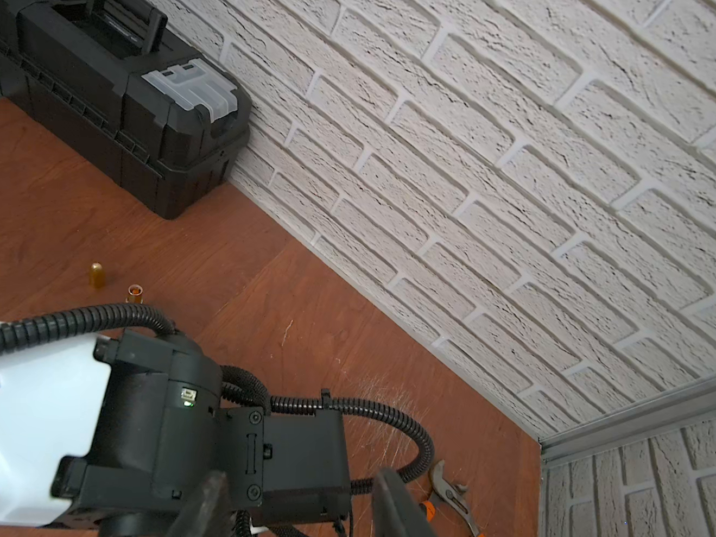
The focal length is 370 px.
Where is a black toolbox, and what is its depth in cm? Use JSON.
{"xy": [82, 53], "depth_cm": 49.8}
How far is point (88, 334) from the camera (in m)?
0.164
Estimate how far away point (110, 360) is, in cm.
16.4
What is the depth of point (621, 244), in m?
0.494
